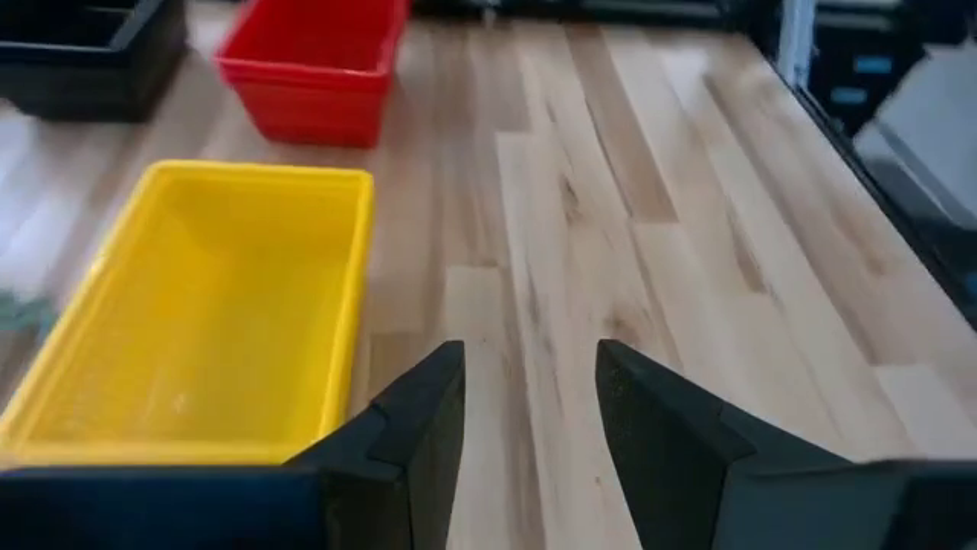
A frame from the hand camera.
To be aimed dead at the black basket near [89, 51], I should move in my camera view up.
The alignment correction needed for the yellow basket near [188, 373] in the tool frame is 17.1 centimeters left and 7.9 centimeters down.
To bring the tool in line with the black basket near [89, 51], nudge it left.
